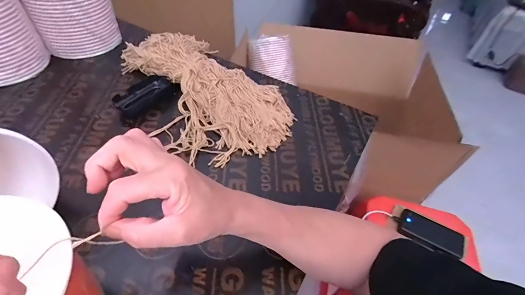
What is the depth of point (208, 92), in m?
0.520
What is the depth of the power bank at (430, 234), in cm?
73.8
